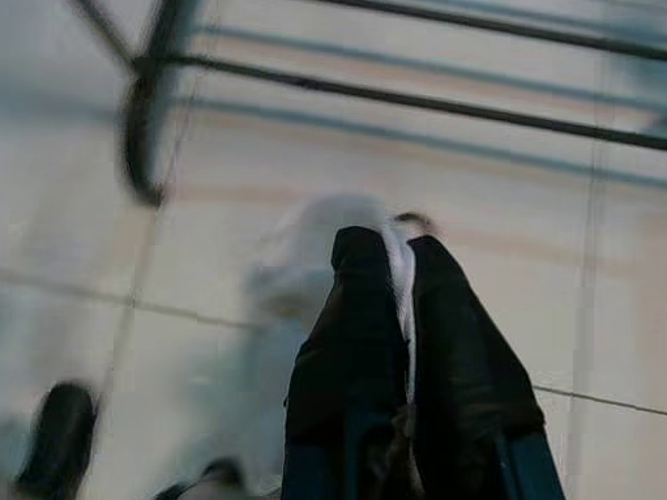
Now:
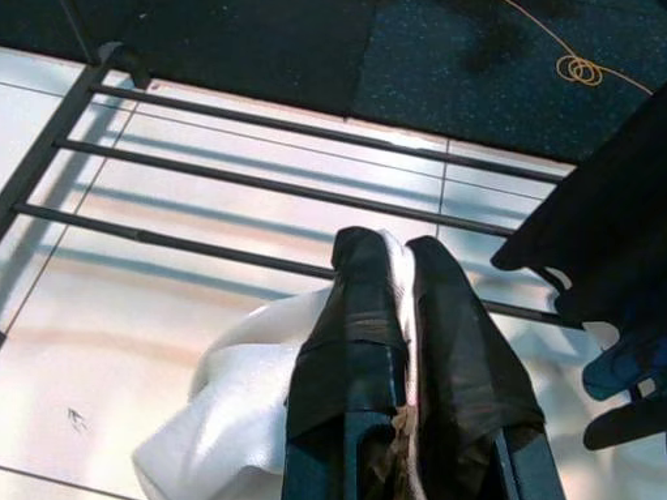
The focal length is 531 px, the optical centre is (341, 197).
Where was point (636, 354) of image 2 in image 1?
out of view
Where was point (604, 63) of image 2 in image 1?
out of view
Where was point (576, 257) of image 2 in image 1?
out of view
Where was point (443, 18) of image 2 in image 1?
out of view
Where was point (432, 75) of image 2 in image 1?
out of view
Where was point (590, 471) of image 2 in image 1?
out of view
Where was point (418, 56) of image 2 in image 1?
out of view
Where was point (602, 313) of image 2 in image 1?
out of view
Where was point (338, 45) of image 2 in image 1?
out of view
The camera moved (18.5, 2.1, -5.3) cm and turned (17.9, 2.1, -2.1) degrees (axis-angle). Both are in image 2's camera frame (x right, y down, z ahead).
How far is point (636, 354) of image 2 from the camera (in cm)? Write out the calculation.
Match in image 1: out of view, so can't triangulate
Depth ~ 44.0 cm
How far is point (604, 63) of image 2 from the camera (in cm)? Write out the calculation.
Match in image 1: out of view, so can't triangulate
Depth ~ 104.4 cm
